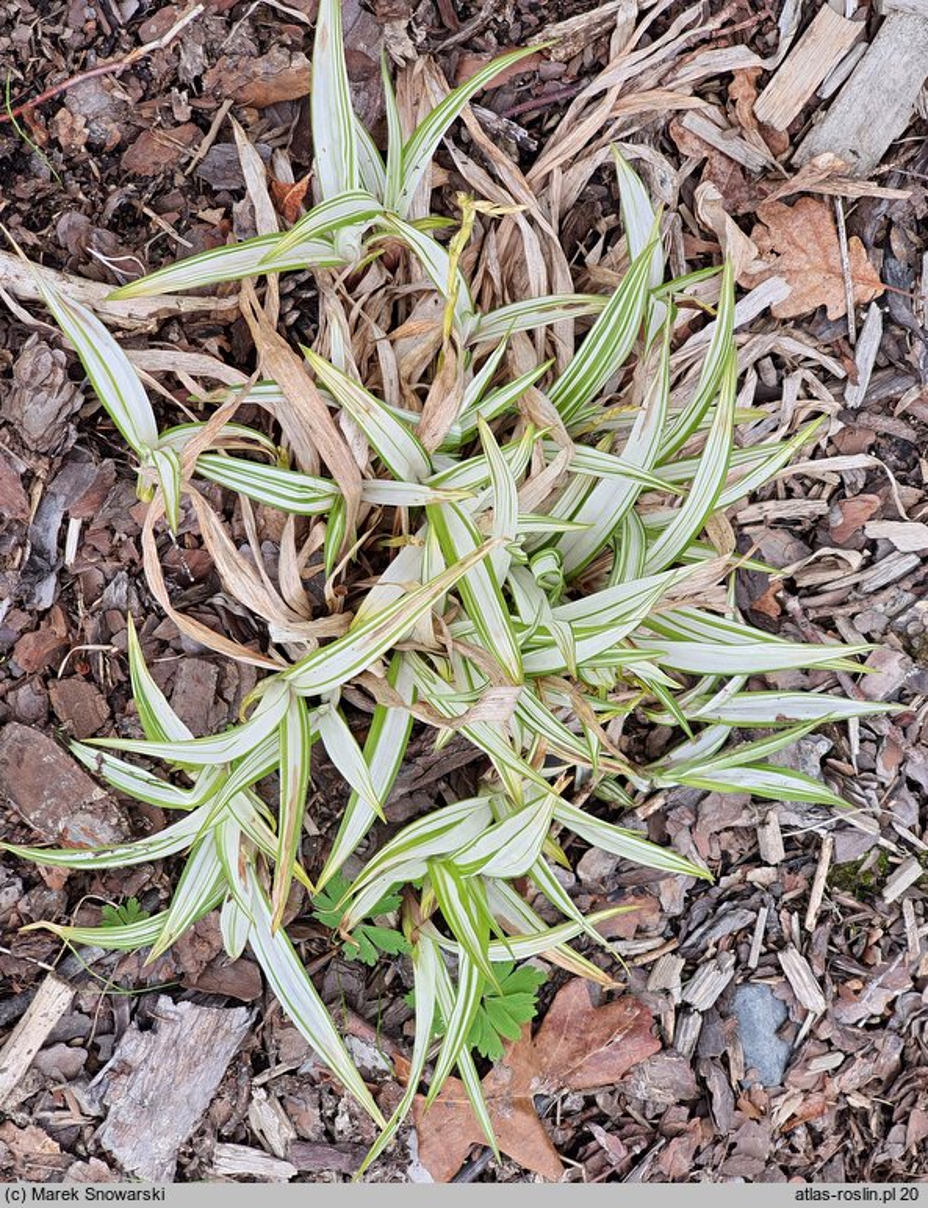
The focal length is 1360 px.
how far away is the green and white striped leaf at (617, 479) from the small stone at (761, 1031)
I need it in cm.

32.6 cm.

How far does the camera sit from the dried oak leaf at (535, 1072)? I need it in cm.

73.6 cm.

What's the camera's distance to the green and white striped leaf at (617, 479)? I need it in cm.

66.1 cm.

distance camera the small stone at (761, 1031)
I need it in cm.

75.8 cm.

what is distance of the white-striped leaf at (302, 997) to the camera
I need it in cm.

66.4 cm.

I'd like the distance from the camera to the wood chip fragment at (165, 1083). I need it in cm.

71.3 cm.

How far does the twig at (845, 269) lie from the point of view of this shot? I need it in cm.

74.2 cm.

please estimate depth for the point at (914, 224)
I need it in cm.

75.2 cm.

